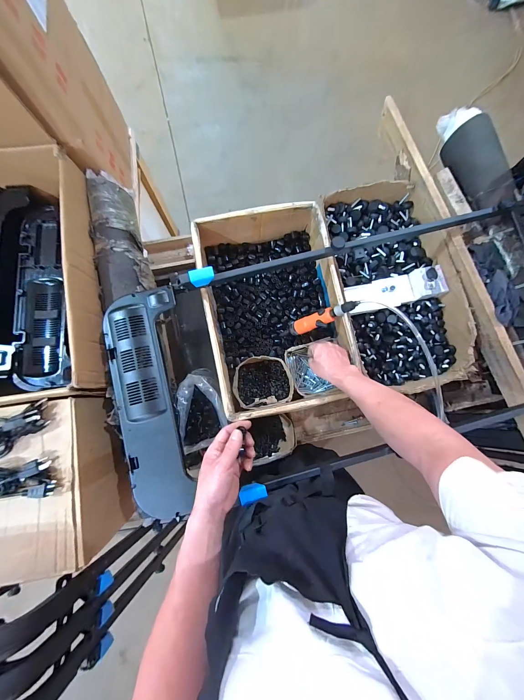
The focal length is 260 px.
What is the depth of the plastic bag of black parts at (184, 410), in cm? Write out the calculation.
Edges: (188, 373), (207, 447)
Physical span ≈ 19.3 cm
Span in pixels = √((207 − 188)² + (447 − 373)²) = 76 px
Depth = focal length × physical span ÷ span in pixels = 260 × 19.3 ÷ 76 = 66.0 cm
